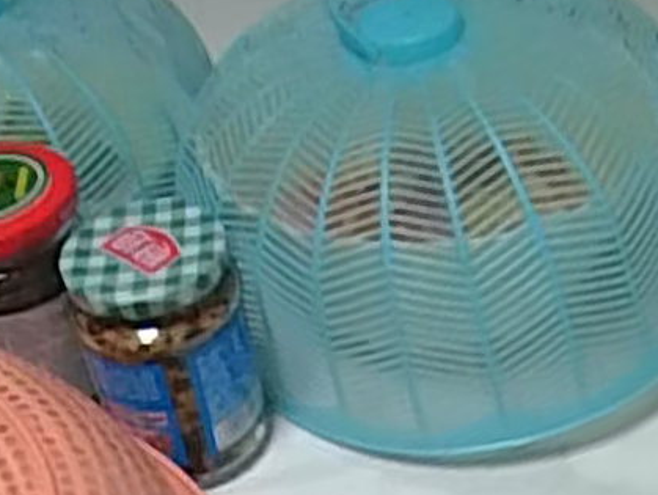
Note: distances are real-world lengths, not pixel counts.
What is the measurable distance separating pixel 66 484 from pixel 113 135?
36.7 cm

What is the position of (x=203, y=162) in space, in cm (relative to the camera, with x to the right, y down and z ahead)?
(-5.0, -3.4, 46.5)

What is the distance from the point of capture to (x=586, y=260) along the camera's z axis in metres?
0.46

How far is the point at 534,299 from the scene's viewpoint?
1.513ft

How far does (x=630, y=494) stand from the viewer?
42.3 cm

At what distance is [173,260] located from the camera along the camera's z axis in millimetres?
409

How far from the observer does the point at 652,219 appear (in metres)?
0.46

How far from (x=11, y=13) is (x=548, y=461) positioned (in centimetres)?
33.7

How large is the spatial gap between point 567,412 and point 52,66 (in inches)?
12.97

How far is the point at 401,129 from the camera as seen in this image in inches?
16.40

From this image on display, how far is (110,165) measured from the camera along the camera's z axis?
673 mm

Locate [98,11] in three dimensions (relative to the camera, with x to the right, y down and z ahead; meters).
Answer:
(-0.116, -0.118, 0.596)

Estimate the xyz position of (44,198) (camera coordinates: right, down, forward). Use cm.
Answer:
(-10.2, -1.7, 42.4)

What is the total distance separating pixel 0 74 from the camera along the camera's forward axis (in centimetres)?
61.8

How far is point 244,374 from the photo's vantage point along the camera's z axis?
44.2cm
